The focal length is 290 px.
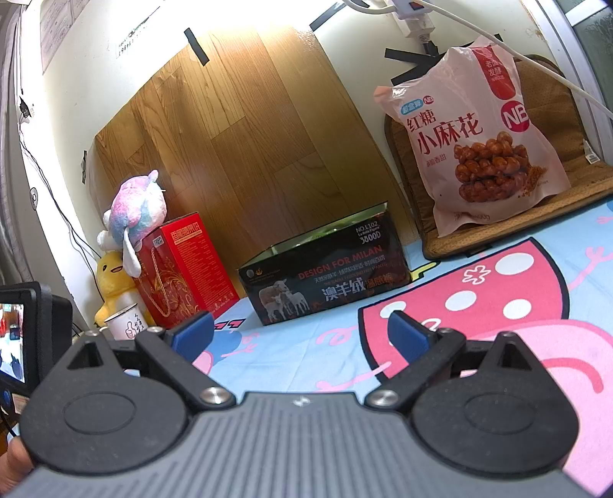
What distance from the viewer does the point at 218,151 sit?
1.571ft

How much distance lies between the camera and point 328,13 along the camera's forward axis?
333mm

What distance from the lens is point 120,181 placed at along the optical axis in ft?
2.036

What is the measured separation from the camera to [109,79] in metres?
0.533

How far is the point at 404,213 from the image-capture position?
425mm

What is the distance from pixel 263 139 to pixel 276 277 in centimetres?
24.6

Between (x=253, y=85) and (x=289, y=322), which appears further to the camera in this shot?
(x=253, y=85)

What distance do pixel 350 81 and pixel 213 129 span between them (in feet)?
0.844

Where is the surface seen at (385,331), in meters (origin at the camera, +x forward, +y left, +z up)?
(0.243, -0.070, -0.071)

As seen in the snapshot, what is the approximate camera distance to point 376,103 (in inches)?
13.47

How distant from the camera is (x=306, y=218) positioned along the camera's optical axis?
47.8 cm

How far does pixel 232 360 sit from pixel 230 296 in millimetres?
215

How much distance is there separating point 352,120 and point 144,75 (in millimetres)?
526

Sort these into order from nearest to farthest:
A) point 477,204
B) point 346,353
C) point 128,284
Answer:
1. point 346,353
2. point 477,204
3. point 128,284

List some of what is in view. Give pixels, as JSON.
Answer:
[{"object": "brown woven cushion", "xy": [556, 115]}]

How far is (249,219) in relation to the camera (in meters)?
0.511

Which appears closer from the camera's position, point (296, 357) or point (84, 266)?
point (296, 357)

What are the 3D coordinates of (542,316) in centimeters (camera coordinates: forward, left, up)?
(14.9, -16.8, -4.6)
